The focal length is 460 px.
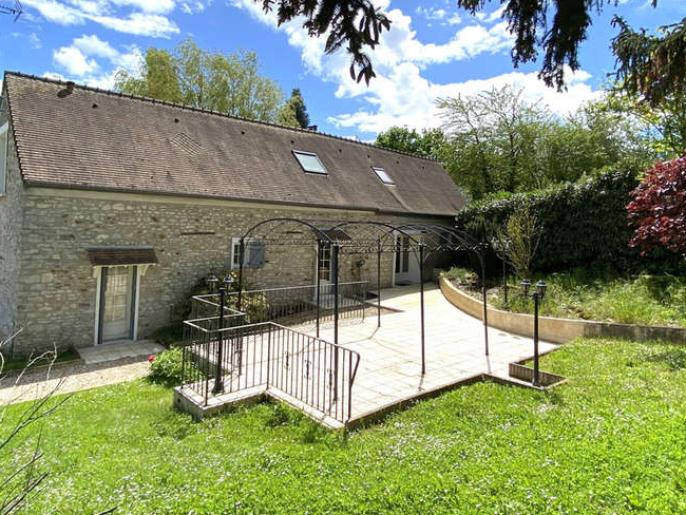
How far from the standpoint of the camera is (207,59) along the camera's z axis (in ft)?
95.3

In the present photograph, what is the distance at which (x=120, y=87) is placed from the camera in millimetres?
29260

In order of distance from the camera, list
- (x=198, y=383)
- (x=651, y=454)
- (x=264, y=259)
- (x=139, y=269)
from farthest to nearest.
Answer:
(x=264, y=259)
(x=139, y=269)
(x=198, y=383)
(x=651, y=454)

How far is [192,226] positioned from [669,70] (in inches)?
446

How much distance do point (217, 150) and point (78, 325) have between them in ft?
22.7

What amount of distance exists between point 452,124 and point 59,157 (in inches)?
840

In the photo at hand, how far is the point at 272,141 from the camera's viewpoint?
17573 mm

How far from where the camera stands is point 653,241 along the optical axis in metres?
11.2

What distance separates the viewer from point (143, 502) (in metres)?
4.50

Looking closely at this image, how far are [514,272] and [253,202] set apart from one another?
949 centimetres

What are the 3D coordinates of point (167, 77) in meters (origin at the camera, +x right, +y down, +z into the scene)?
(-11.37, -11.74, 28.02)

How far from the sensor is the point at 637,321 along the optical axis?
393 inches

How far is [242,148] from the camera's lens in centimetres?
1602

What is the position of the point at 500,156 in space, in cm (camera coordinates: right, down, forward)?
(887, -586, 2557)

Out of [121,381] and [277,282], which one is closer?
[121,381]

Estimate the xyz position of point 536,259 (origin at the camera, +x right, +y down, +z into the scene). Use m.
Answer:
(6.70, -0.07, 16.16)

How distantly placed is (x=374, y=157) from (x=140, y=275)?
13.1 meters

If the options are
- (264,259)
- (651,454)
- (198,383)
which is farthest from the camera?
(264,259)

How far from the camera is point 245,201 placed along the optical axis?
13893 millimetres

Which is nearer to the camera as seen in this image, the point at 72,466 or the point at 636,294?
the point at 72,466

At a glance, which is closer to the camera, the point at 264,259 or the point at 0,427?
the point at 0,427

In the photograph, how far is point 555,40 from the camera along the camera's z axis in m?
3.46

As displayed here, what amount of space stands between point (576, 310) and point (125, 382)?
10.3 meters
